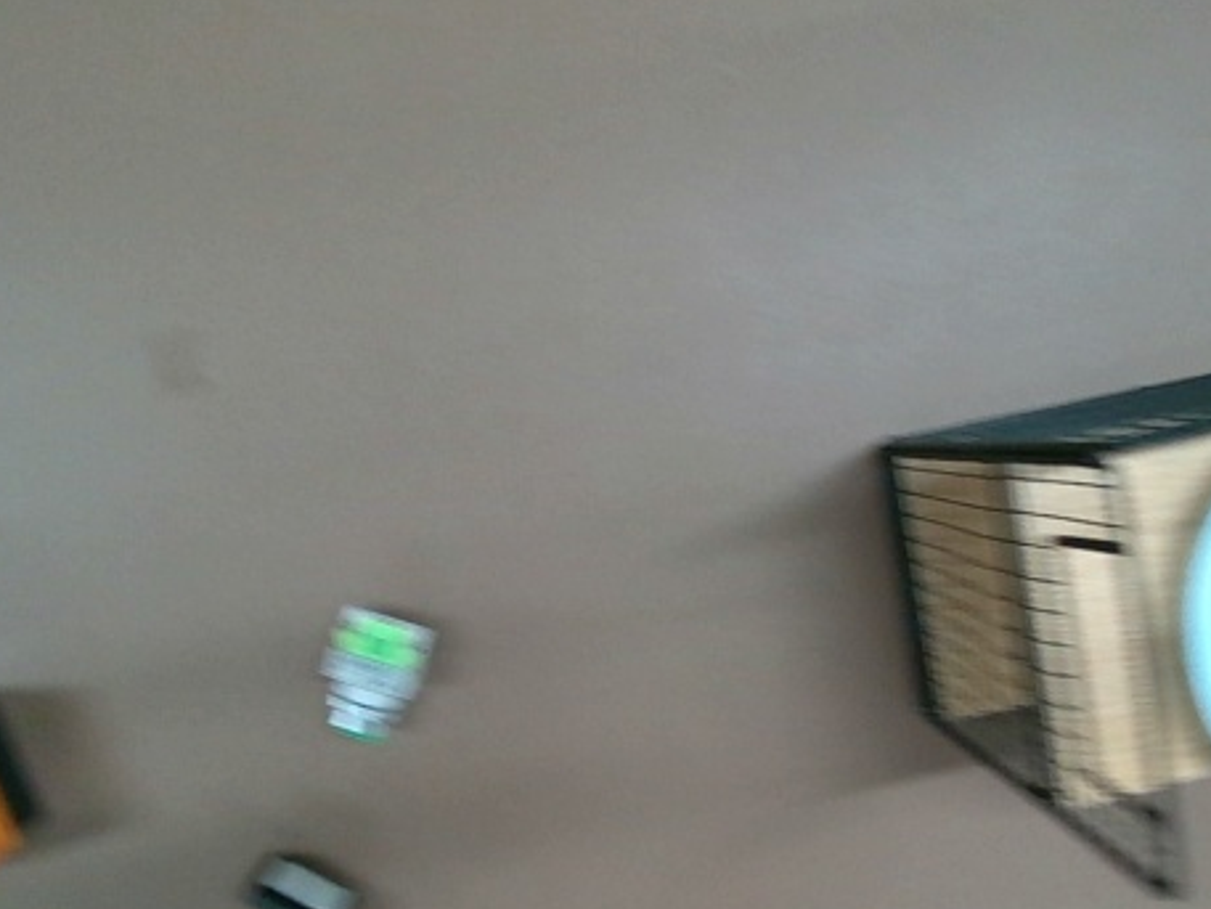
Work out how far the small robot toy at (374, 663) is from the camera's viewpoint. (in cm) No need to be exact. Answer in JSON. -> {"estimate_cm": 52}
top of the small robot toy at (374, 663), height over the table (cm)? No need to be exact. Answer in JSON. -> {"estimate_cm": 3}
